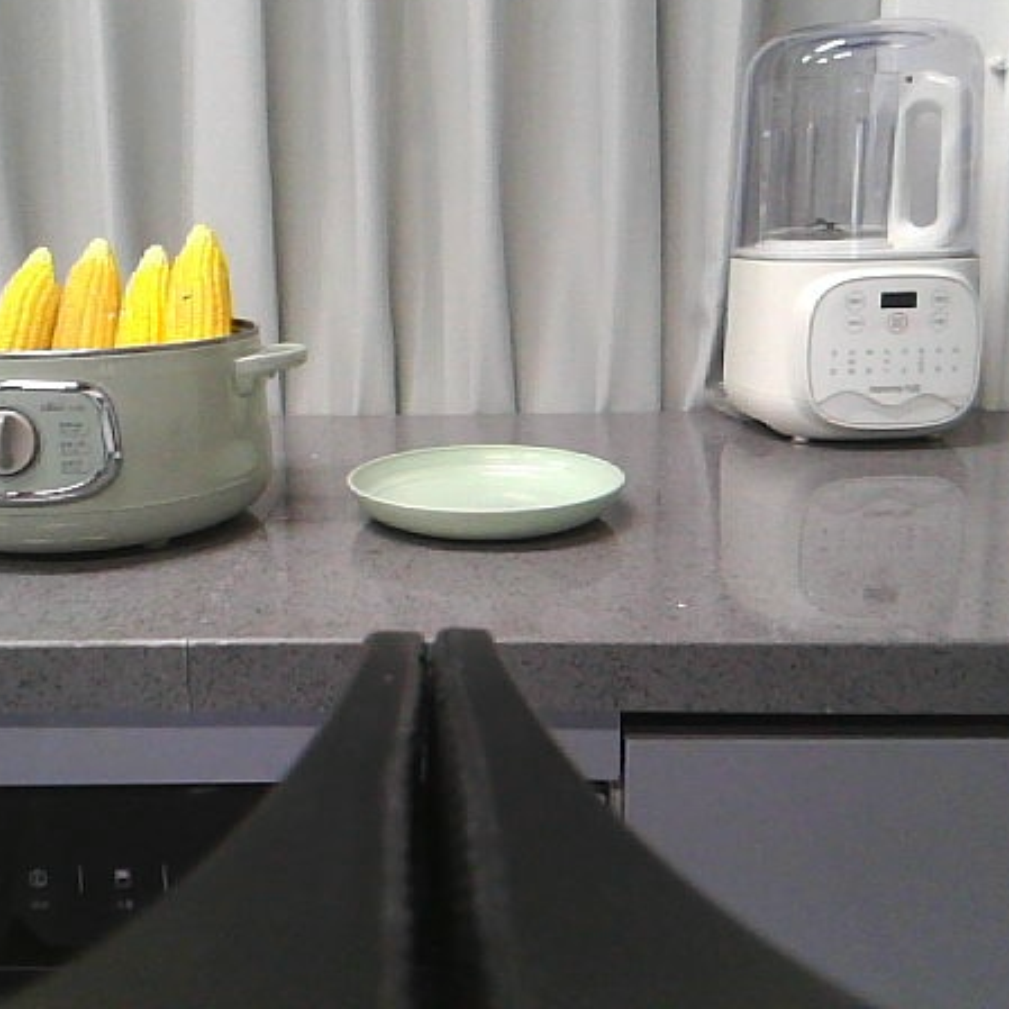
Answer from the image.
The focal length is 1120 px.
Question: wondering how long the white blender-like appliance is
A. 14.7 centimeters
B. 22.8 centimeters
C. 35.4 centimeters
D. 9.5 centimeters
Answer: C

Question: How wide is the white blender-like appliance from the gripper's point of view?
A. 94.8 centimeters
B. 22.1 centimeters
C. 45.7 centimeters
D. 196.3 centimeters
Answer: B

Question: Tell me the distance from the viewpoint to the white blender-like appliance.
A. 60.0 centimeters
B. 22.6 centimeters
C. 36.8 centimeters
D. 97.7 centimeters
Answer: D

Question: Estimate the real-world distance between the mint plate and the white blender-like appliance.
A. 14.1 centimeters
B. 41.1 centimeters
C. 24.1 centimeters
D. 8.2 centimeters
Answer: B

